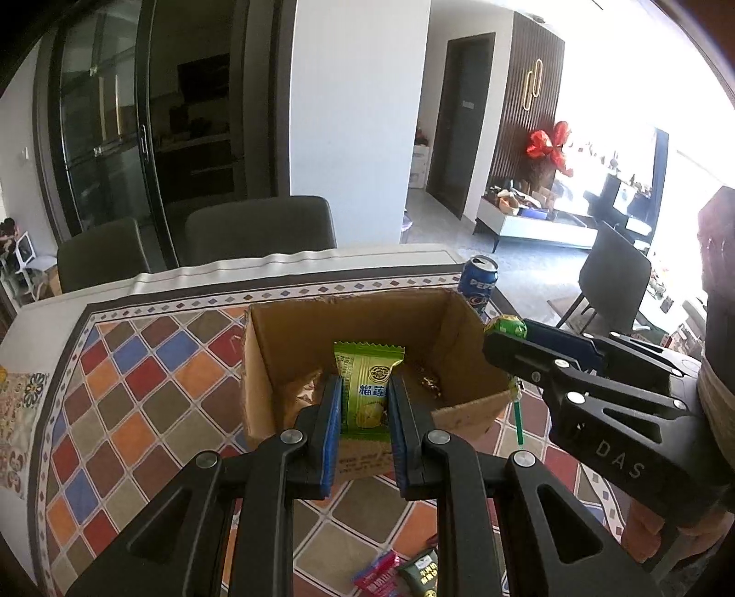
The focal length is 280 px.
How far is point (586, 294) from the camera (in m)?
1.121
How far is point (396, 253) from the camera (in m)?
0.645
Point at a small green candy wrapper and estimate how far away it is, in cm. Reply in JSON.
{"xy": [366, 365], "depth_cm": 11.9}
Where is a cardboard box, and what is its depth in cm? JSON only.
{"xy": [289, 339], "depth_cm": 29.7}
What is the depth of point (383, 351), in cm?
12.3
